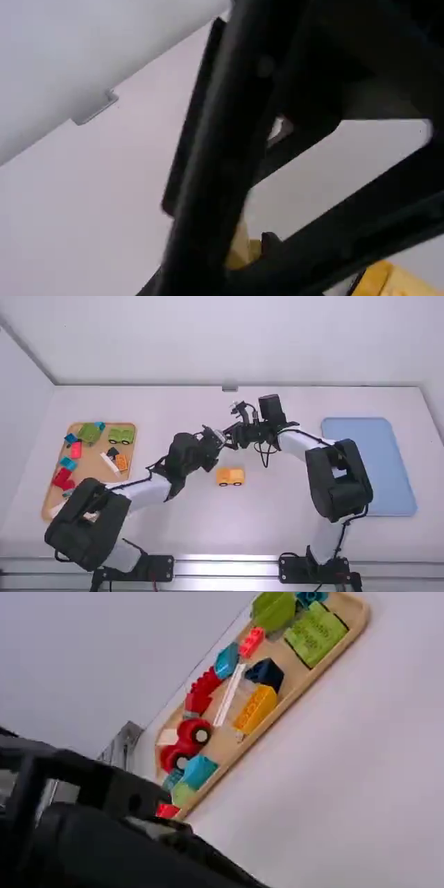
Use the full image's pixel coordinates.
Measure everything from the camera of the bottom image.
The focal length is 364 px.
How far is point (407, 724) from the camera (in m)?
0.29
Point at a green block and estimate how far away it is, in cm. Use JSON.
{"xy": [314, 634], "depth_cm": 41.6}
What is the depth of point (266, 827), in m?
0.36
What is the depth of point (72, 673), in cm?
68.0
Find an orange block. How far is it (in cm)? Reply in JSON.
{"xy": [255, 708], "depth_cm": 42.6}
